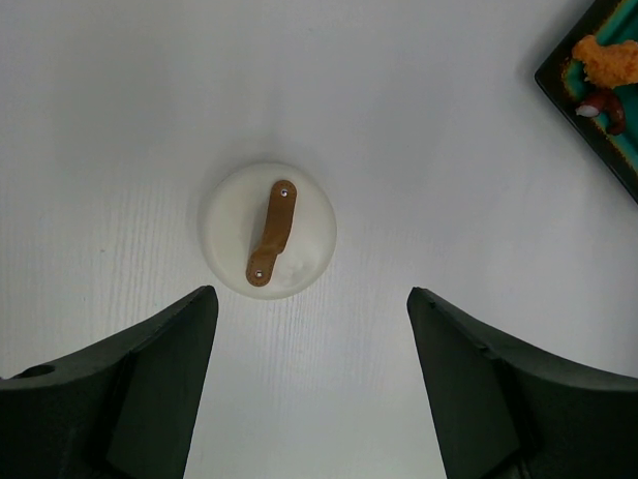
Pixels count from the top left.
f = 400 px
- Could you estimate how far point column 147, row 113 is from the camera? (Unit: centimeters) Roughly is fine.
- 30 cm.
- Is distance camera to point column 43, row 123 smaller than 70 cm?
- Yep.
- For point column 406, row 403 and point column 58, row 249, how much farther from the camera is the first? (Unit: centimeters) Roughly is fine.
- 8 cm.
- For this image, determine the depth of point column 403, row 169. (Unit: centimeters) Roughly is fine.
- 34 cm.
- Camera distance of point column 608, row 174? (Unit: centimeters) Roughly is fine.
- 39 cm.
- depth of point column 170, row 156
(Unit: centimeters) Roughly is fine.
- 30 cm.
